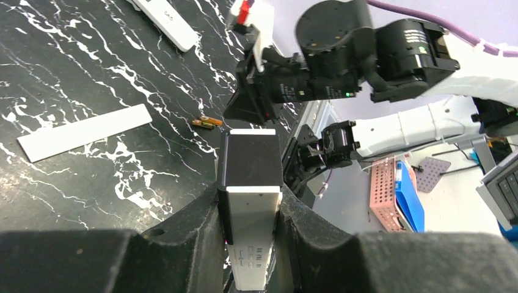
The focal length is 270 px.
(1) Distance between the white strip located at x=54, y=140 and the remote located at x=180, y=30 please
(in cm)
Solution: Looks like 26.8 cm.
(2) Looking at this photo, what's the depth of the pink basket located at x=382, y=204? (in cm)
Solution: Depth: 80.4 cm.
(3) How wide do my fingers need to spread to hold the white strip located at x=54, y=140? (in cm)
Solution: Something like 2.9 cm.
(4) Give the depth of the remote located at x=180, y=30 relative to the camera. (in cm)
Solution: The camera is 45.0 cm from the remote located at x=180, y=30.
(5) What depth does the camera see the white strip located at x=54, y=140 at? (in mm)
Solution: 293 mm or so.
